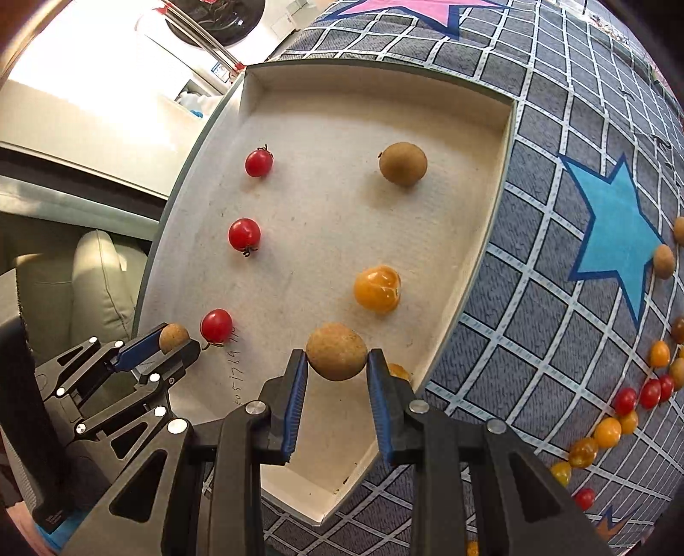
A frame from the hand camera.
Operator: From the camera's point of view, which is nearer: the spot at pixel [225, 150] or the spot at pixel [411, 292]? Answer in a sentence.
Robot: From the camera's viewpoint, the closer of the spot at pixel [225, 150] and the spot at pixel [411, 292] is the spot at pixel [411, 292].
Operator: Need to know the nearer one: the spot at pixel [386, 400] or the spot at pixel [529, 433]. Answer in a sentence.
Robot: Looking at the spot at pixel [386, 400] and the spot at pixel [529, 433], what sits nearer the lens is the spot at pixel [386, 400].
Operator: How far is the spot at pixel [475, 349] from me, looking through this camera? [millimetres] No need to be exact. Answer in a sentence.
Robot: Looking through the camera, the spot at pixel [475, 349] is about 133 mm away.
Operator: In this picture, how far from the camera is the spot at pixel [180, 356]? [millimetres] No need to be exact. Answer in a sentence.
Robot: The z-distance from the camera to the spot at pixel [180, 356] is 156 mm.
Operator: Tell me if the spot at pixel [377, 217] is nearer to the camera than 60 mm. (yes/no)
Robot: No.
